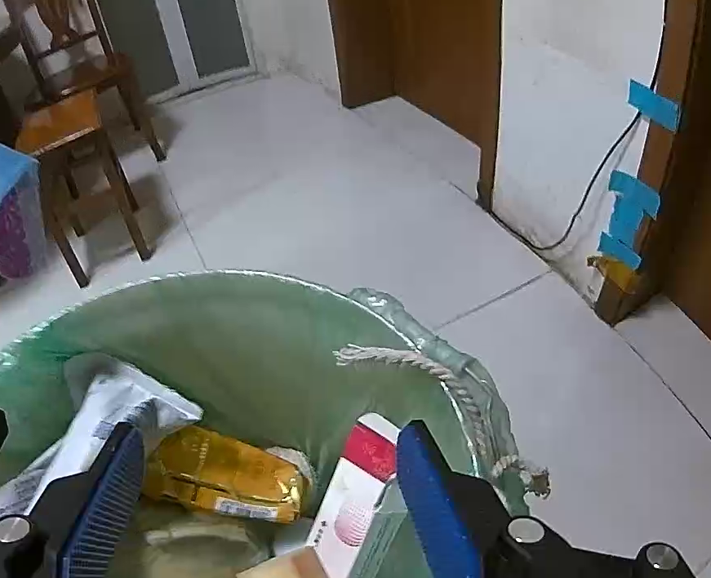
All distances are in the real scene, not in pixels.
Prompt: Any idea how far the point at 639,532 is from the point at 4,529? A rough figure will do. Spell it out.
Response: ninety-eight centimetres

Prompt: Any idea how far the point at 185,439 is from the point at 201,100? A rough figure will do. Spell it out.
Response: two hundred nineteen centimetres

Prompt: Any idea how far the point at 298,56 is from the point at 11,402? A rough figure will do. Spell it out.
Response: two hundred twenty-two centimetres

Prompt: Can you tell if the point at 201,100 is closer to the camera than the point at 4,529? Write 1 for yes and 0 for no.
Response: 0

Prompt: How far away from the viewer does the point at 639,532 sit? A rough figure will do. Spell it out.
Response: seventy-four centimetres

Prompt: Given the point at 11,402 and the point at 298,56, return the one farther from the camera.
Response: the point at 298,56

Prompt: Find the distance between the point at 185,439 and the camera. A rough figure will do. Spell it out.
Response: twenty-five centimetres

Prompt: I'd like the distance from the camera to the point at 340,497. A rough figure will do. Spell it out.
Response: twenty-three centimetres

